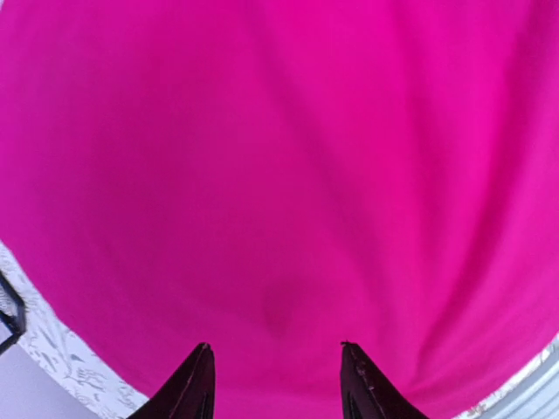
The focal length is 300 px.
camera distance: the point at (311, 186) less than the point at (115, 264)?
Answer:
yes
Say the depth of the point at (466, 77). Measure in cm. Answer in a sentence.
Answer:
The point at (466, 77) appears at a camera distance of 9.3 centimeters.
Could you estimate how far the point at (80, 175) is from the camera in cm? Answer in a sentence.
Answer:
The point at (80, 175) has a depth from the camera of 14.9 centimeters.
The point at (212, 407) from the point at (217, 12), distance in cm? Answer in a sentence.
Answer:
The point at (217, 12) lies at a distance from the point at (212, 407) of about 15.3 centimeters.
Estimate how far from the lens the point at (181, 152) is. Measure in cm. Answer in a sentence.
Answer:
The estimated depth of the point at (181, 152) from the camera is 12.9 centimeters.
